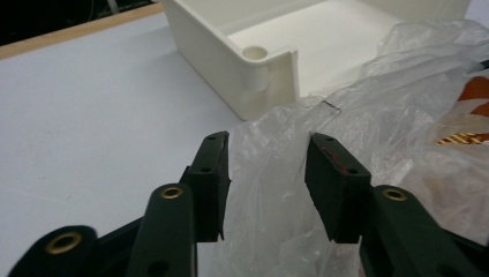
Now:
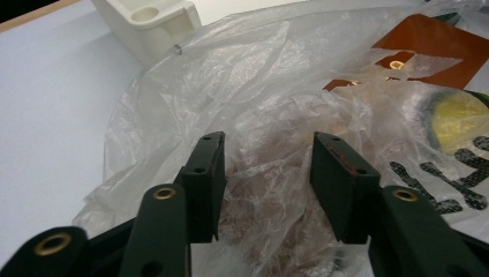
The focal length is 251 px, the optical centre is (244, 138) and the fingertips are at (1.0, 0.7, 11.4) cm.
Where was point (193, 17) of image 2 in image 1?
[294, 60]
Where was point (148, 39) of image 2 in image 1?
[251, 75]
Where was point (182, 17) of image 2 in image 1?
[285, 59]
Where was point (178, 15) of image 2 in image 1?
[282, 57]
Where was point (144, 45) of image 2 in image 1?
[245, 78]
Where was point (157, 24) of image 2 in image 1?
[265, 64]
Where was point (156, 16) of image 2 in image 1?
[265, 56]
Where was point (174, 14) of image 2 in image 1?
[280, 56]
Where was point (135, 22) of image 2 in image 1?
[247, 59]
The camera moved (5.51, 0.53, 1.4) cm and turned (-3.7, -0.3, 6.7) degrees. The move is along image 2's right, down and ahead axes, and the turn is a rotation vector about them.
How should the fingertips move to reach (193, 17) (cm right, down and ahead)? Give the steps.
Match in image 1: (294, 60)
Lens distortion: small
Without the rotation = (294, 60) rotated by (3.7, 0.3, -6.7) degrees = (286, 36)
Shift in x = 286 − 193 = 93 px
Pixels from centre = 286 − 244 = 42 px
Depth = (focal length × move right − pixels from centre × move ahead) / shift = (251 × 5.51 − 42 × 1.4) / 93 = (1383.01 − 58.8) / 93 = 1324.21 / 93 = 14.2 cm
Right of the camera = (x − centre x) × depth / focal length = (193 − 244) × 14.2 / 251 = -2.9 cm
Down from the camera = (y − centre y) × depth / focal length = (17 − 138) × 14.2 / 251 = -6.8 cm
From the fingertips = (right, down, depth) − fingertips = (-2.9, -6.8, 14.2) − (1.0, 0.7, 11.4) = (-3.9, -7.5, 2.8) cm
Between the fingers? no
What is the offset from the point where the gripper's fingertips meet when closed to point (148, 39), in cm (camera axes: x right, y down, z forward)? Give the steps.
Match in image 1: (251, 75)
Lens distortion: small
Without the rotation = (251, 75) rotated by (3.7, 0.3, -6.7) degrees = (244, 57)
Shift in x = 244 − 148 = 96 px
Pixels from centre = 244 − 244 = 0 px
Depth = (focal length × move right − pixels from centre × move ahead) / shift = (251 × 5.51 − 0 × 1.4) / 96 = (1383.01 − 0) / 96 = 1383.01 / 96 = 14.4 cm
Right of the camera = (x − centre x) × depth / focal length = (148 − 244) × 14.4 / 251 = -5.5 cm
Down from the camera = (y − centre y) × depth / focal length = (39 − 138) × 14.4 / 251 = -5.7 cm
From the fingertips = (right, down, depth) − fingertips = (-5.5, -5.7, 14.4) − (1.0, 0.7, 11.4) = (-6.5, -6.4, 3.0) cm
Between the fingers? no
